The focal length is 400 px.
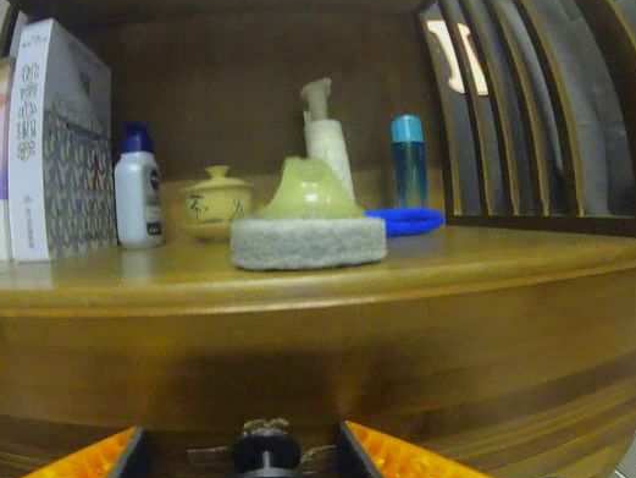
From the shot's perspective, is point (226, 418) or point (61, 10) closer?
point (226, 418)

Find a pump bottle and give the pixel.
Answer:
(325, 135)

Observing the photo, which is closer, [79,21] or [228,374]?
[228,374]

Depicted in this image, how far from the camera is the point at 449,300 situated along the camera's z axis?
147mm

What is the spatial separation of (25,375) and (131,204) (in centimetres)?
33.7

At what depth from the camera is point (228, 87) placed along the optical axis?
572 mm

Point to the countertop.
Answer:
(128, 279)

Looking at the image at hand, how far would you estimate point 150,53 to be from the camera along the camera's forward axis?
21.48 inches

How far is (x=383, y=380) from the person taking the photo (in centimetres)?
14.3

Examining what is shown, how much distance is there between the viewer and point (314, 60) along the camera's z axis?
593mm

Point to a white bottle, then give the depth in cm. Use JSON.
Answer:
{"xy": [139, 190], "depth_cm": 42.6}

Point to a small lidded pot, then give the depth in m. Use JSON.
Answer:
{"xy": [215, 203], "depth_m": 0.459}

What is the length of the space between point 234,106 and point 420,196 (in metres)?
0.313

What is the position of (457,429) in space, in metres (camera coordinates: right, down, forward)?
(0.066, 0.093, 0.150)

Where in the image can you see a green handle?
(313,193)

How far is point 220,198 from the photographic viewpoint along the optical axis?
0.461 m

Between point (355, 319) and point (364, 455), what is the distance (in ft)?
0.180

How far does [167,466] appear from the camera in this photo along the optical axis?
0.128m

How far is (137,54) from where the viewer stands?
54.1cm

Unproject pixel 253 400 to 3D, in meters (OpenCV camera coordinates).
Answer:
(-0.022, 0.068, 0.135)

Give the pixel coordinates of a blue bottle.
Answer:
[408,161]

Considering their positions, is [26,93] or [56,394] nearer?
[56,394]

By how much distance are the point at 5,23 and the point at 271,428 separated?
52.9 cm
